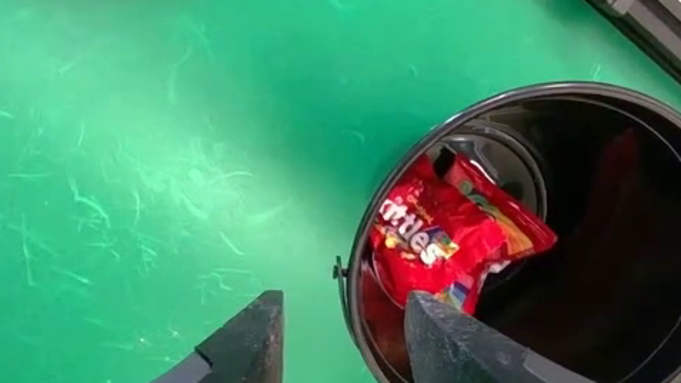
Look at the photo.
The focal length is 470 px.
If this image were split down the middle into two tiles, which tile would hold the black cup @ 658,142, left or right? Right
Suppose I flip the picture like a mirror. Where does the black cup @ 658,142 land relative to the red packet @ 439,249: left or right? Left
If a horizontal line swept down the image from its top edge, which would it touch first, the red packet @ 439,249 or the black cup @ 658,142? The black cup
